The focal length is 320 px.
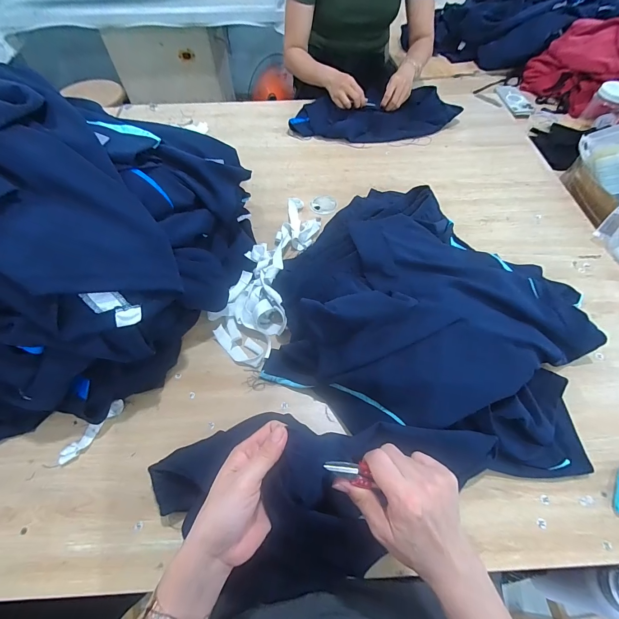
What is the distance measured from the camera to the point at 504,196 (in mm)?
781

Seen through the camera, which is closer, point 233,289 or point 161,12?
point 233,289

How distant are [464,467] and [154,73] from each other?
2076 millimetres

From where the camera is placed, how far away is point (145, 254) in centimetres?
44.2

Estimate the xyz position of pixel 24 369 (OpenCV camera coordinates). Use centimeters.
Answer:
(-36.6, 7.7, 41.4)

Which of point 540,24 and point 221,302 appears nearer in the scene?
point 221,302

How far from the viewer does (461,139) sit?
90.5 cm

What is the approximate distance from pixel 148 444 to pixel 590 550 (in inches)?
24.52

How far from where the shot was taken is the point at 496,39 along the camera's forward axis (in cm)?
112.2

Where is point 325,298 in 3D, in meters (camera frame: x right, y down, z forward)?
(0.025, -0.017, 0.504)

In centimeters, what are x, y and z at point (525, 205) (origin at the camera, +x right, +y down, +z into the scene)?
(50.4, -24.3, 75.5)

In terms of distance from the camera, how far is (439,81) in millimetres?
1105

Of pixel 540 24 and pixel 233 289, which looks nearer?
pixel 233 289

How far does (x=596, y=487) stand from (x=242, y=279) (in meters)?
0.633

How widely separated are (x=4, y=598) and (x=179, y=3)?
2.062 meters

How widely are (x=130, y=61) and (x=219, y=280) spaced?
1704mm

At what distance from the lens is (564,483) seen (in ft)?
1.491

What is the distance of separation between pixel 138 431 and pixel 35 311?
0.775ft

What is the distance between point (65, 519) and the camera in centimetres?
44.2

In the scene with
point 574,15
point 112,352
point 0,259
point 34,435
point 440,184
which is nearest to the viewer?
point 0,259

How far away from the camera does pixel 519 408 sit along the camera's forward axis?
46.5 cm

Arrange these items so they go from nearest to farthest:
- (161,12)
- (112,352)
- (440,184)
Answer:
1. (112,352)
2. (440,184)
3. (161,12)

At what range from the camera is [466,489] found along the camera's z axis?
0.454m
